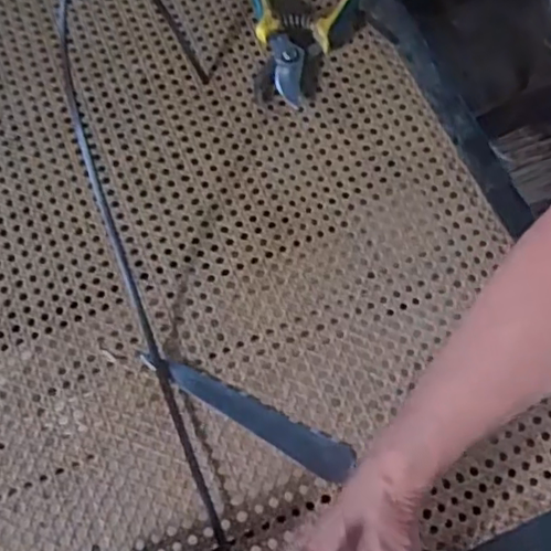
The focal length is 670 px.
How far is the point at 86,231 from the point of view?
0.596m

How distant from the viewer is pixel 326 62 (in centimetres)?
63.3

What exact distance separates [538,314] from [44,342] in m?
0.387

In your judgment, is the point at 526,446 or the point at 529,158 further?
the point at 529,158

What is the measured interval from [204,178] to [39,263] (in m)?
0.161

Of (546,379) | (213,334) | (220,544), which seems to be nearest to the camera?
(546,379)

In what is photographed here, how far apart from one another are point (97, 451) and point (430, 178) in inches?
14.18

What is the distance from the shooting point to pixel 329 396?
1.760 feet

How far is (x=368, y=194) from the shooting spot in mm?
592

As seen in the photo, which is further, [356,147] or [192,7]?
[192,7]

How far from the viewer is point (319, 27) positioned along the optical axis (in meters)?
0.619

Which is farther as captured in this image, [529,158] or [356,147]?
[529,158]

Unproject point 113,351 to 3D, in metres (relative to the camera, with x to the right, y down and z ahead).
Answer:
(-0.133, 0.062, 0.557)

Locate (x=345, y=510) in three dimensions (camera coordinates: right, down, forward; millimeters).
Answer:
(44, 147, 424)

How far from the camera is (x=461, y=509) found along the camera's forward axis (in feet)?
1.656

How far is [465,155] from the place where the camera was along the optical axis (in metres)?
0.604

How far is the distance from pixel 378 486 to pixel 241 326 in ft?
0.625

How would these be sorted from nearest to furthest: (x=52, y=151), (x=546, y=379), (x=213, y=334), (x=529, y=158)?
1. (x=546, y=379)
2. (x=213, y=334)
3. (x=52, y=151)
4. (x=529, y=158)

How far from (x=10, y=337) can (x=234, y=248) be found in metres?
0.199

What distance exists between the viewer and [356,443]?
0.522 metres

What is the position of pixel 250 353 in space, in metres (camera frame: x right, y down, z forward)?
(-0.021, 0.064, 0.551)

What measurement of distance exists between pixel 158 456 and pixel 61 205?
0.238m

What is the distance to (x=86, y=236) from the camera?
0.594 m
